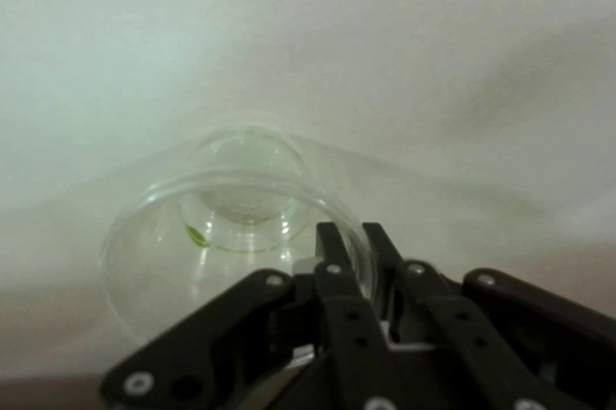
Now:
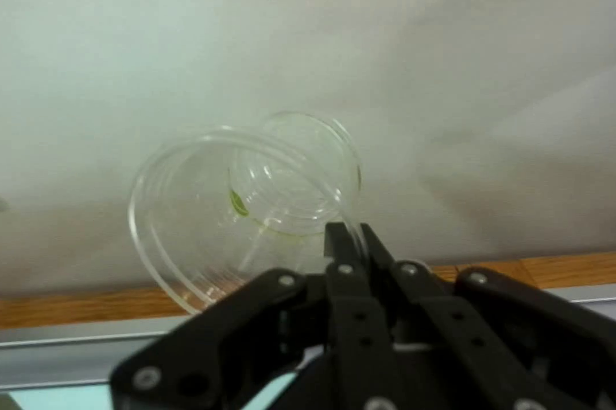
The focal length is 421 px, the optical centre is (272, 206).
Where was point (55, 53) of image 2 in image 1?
[1, 98]
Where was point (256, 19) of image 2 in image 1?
[289, 61]
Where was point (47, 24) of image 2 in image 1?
out of view
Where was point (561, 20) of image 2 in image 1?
out of view
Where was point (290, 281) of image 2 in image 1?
on the gripper
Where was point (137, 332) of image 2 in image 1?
out of view
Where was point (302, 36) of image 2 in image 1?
[350, 86]
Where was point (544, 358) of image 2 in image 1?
on the gripper
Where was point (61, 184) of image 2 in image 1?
[13, 263]
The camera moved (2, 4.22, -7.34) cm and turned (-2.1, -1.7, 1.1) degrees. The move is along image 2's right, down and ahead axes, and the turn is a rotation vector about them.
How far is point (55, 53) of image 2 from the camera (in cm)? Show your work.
Match in image 1: (1, 98)
Lens distortion: small
With the camera's turn undone = (1, 98) rotated by (2.1, 1.7, -1.1) degrees = (14, 89)
Shift in x = 14 − 55 = -41 px
Pixels from centre = 14 − 272 = -258 px
Depth = (focal length × move right − pixels from centre × move ahead) / shift = (421 × 2 − (-258) × (-7.34)) / (-41) = (842 − 1893.72) / (-41) = -1051.72 / (-41) = 25.7 cm
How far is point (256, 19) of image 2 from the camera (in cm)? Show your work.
Match in image 1: (289, 61)
Lens distortion: small
With the camera's turn undone = (289, 61) rotated by (2.1, 1.7, -1.1) degrees = (299, 43)
Shift in x = 299 − 256 = 43 px
Pixels from centre = 299 − 272 = 27 px
Depth = (focal length × move right − pixels from centre × move ahead) / shift = (421 × 2 − 27 × (-7.34)) / 43 = (842 − (-198.18)) / 43 = 1040.18 / 43 = 24.2 cm
